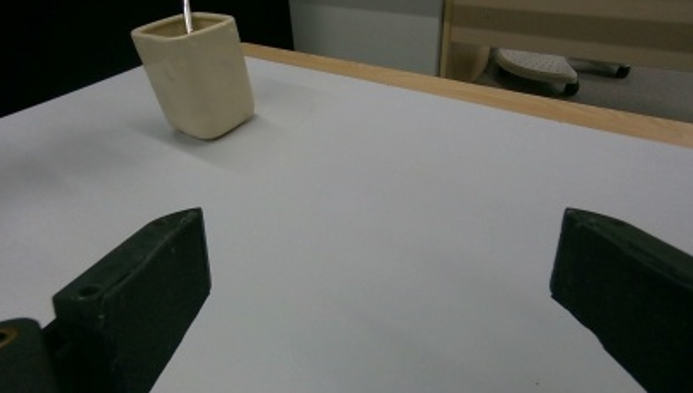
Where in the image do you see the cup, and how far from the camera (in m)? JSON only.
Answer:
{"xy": [197, 72], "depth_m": 0.345}

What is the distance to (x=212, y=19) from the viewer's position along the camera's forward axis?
38.0 centimetres

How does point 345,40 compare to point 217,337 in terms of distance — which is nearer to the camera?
point 217,337

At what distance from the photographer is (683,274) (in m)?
0.061

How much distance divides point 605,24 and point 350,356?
1.366m

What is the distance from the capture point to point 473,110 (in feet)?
1.314

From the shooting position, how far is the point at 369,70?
557 mm

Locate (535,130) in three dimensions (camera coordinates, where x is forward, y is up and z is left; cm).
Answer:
(35.9, 6.4, -18.3)

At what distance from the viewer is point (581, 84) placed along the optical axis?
1.728 m

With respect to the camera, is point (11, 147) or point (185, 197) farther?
point (11, 147)

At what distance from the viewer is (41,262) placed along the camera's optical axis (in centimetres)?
27.3

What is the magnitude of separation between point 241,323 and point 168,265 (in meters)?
0.163

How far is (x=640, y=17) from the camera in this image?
1074 millimetres

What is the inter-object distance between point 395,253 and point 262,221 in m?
0.107

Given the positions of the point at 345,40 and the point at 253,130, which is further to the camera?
the point at 345,40

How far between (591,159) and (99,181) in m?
0.447

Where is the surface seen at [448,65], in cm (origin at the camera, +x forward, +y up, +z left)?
(149.3, 52.6, -40.9)

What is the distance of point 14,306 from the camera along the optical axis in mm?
244
